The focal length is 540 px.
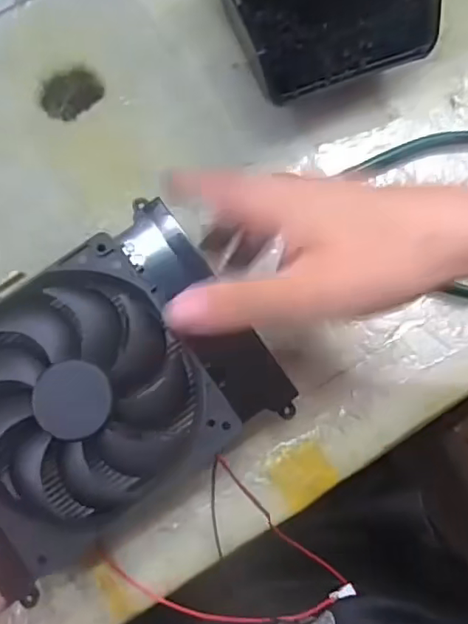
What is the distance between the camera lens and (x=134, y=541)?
320mm

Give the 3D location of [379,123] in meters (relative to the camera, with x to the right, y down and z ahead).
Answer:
(0.102, -0.133, 0.394)

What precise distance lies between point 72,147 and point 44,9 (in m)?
0.111

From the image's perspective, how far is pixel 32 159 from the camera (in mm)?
379

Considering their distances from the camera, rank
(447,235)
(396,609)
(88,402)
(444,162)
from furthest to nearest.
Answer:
(444,162)
(396,609)
(88,402)
(447,235)

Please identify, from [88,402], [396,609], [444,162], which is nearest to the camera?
[88,402]

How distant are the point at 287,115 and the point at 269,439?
23.0 centimetres

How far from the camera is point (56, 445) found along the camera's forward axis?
0.257 m

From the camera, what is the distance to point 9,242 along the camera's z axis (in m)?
0.368

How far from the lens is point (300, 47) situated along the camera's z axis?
347 mm

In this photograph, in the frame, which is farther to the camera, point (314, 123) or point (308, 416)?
point (314, 123)

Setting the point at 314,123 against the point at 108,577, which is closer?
the point at 108,577

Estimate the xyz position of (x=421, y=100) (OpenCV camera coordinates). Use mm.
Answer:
(133, -150, 399)

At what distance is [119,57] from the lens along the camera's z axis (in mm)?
400

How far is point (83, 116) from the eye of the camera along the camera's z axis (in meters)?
0.388

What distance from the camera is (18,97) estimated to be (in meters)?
0.386

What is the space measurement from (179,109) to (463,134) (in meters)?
0.197

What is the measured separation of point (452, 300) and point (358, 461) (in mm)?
123

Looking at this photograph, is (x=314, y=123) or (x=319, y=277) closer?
(x=319, y=277)

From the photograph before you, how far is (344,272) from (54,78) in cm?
29.2

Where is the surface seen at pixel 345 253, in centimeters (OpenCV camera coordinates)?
(4.4, -2.3, 22.0)

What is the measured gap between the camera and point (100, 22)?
15.94 inches

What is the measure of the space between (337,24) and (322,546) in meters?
0.384
